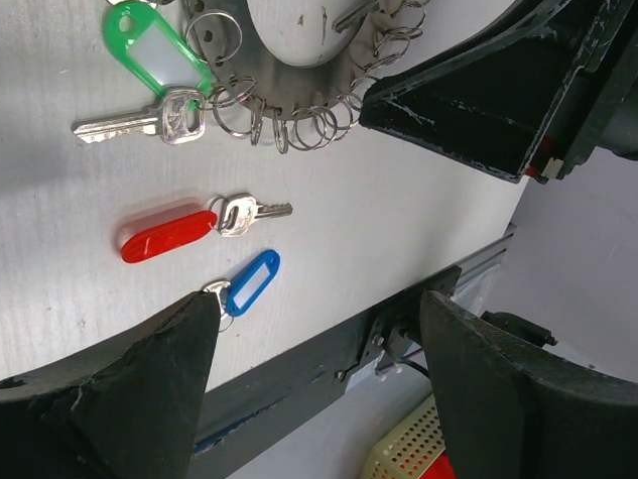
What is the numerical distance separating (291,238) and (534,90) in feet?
0.497

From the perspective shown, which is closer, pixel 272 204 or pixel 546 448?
pixel 546 448

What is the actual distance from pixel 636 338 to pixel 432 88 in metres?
0.653

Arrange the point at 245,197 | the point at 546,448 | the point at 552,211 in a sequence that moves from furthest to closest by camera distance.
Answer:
the point at 552,211 → the point at 245,197 → the point at 546,448

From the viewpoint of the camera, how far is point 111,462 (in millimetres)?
76

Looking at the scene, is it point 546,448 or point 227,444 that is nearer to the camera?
point 546,448

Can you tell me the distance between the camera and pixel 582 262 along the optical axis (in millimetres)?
671

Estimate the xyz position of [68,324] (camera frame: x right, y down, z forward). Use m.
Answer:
(-0.106, 0.036, 0.183)

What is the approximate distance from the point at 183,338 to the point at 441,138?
5.81 inches

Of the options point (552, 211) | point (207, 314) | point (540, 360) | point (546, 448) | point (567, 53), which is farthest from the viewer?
point (552, 211)

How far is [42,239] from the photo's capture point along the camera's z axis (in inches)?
6.25

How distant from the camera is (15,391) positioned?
0.200ft

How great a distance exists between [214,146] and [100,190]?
52mm

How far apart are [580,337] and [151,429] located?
2.512ft

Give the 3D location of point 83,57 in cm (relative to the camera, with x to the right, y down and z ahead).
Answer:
(-7.6, -5.8, 14.0)

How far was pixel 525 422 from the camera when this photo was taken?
70 mm

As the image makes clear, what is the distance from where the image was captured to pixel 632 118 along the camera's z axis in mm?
182

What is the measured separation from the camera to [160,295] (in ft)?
0.701

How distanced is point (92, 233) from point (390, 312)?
329mm

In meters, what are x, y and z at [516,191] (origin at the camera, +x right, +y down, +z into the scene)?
(0.268, -0.066, 0.590)

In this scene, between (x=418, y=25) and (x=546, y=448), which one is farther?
(x=418, y=25)

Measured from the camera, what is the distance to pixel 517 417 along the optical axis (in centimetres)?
7.4

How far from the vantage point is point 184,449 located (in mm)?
116
